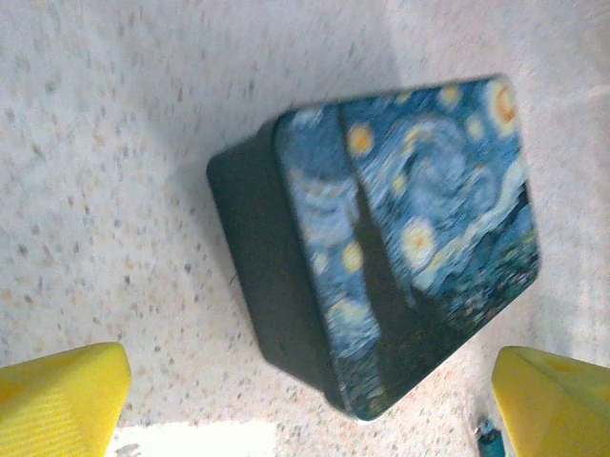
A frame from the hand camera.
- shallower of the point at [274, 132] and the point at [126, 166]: The point at [274, 132]
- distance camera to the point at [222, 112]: 7.7 inches
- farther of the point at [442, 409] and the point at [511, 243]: The point at [442, 409]
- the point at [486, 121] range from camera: 8.0 inches
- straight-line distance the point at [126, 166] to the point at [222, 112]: 2.3 inches
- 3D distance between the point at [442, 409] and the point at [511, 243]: 6.3 inches
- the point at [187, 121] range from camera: 7.3 inches
